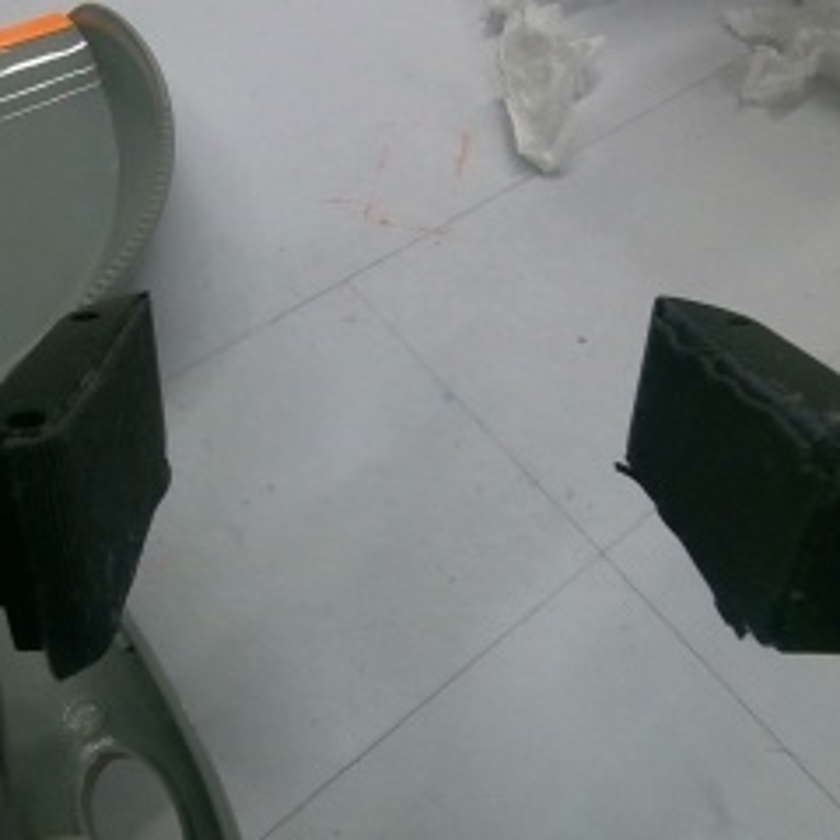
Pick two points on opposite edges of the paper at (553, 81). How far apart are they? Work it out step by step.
Actual size ≈ 2.5 cm
Edges: (502, 88), (585, 77)
Apparent size = √((585 - 502)² + (88 - 77)²) = 84 px
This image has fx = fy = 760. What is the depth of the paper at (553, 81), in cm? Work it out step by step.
Distance = focal length · actual size / apparent size = 760 · 2.5 / 84 = 22.6 cm
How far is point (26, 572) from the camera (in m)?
0.080
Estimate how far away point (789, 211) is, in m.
0.221
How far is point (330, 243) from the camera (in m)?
0.206
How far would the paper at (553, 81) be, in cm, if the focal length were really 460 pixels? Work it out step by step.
Distance = focal length · actual size / apparent size = 460 · 2.5 / 84 = 13.7 cm
